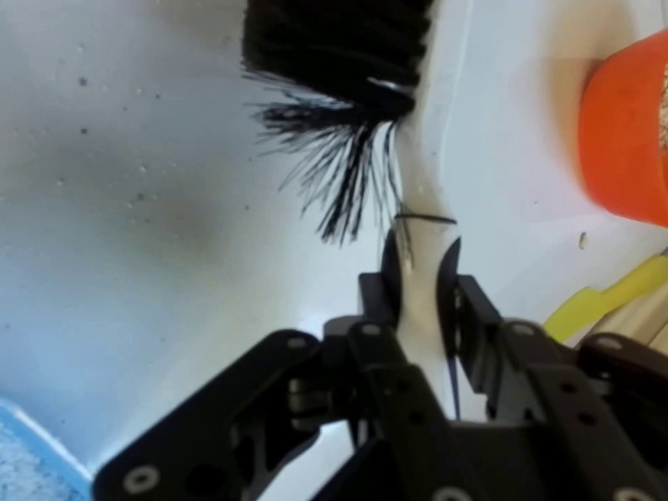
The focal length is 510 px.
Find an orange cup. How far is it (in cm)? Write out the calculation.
Pixel: (625, 133)
Opposite edges: (651, 223), (664, 28)
Size in pixels = √((664 - 651)² + (223 - 28)²) = 195 px
Real size ≈ 10.4 cm
Distance from the camera = focal length · real size / size in pixels = 510 · 10.4 / 195 = 27.2 cm
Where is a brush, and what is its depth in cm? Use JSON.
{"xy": [335, 50], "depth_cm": 15.3}
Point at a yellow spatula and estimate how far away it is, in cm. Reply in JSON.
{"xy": [609, 295], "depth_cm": 34.1}
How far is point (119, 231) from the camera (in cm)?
16.2
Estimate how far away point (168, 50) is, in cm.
16.5
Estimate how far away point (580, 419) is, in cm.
8.8
